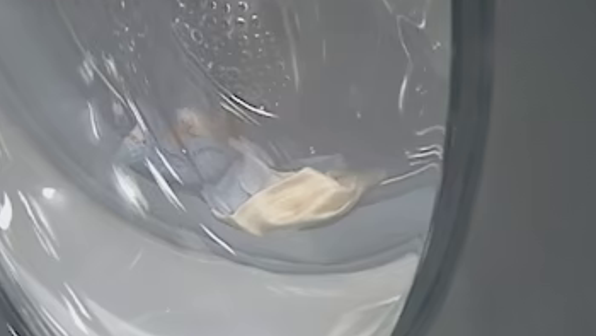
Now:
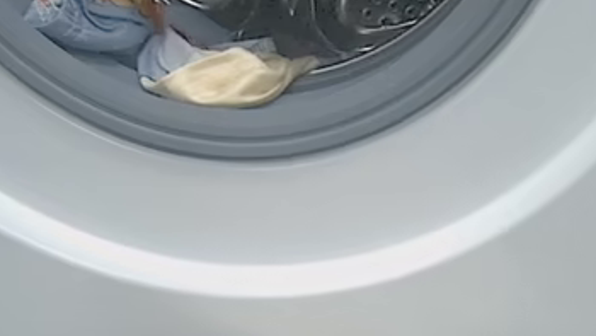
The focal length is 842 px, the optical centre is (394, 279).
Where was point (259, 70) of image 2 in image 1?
[332, 189]
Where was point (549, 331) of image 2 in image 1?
out of view
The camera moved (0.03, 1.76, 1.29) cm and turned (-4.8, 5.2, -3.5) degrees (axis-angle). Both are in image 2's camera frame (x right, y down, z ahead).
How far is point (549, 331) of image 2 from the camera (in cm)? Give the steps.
In image 1: out of view, so can't triangulate
Estimated depth ~ 48.3 cm
